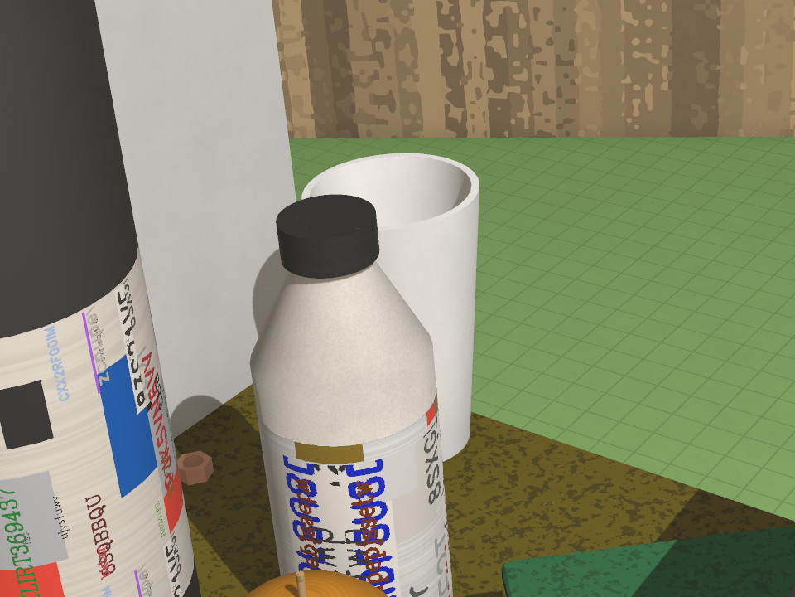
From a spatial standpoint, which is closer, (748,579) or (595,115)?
(748,579)

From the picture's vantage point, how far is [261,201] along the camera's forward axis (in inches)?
26.26

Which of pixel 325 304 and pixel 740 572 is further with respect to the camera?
pixel 740 572

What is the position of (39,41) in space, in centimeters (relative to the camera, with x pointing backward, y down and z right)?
(-40.1, -6.5, -9.1)

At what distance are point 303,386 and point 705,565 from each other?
0.14 metres

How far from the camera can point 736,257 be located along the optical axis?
8.387ft

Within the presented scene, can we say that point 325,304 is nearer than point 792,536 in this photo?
Yes

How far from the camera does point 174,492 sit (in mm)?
495

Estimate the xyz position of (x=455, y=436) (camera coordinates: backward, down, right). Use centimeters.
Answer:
(-62.6, 5.5, 2.3)

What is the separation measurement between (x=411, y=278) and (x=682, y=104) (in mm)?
2463

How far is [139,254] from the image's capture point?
468 millimetres

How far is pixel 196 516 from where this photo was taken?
0.61 m

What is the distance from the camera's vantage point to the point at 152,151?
608mm

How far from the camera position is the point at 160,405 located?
1.579ft

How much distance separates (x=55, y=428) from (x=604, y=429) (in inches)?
69.34

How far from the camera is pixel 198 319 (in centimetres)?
65.3

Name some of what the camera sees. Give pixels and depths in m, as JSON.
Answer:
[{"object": "bottle", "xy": [349, 410], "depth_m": 0.472}]

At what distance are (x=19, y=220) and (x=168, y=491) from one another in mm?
114
